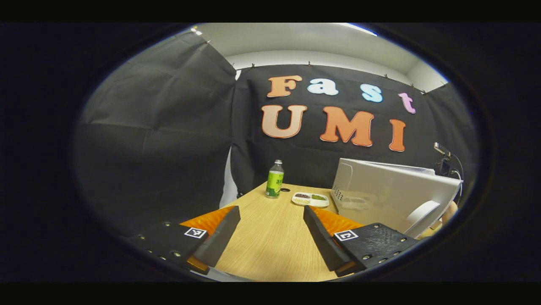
Prompt: Tell me how far into the scene the green-labelled bottle at (274, 179) sits, measured from the camera.
Response: 55.9 cm

Prompt: Does the small divided tray at (310, 199) sit beyond the 20 cm mark from the camera? Answer yes or no.
Response: yes

Prompt: Depth reading at pixel (202, 174)?
Response: 82.4 cm

Prompt: Need depth of pixel (277, 66) from the camera.
Response: 94.7 cm

